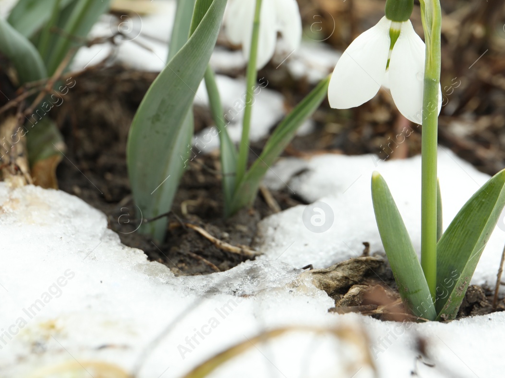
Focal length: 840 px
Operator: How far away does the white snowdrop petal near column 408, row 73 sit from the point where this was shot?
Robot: Approximately 0.191 m.
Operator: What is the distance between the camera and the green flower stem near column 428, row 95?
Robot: Approximately 0.190 m.
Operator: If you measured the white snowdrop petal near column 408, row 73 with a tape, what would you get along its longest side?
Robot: Approximately 0.023 m.
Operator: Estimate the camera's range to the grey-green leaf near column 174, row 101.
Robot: Approximately 0.225 m.
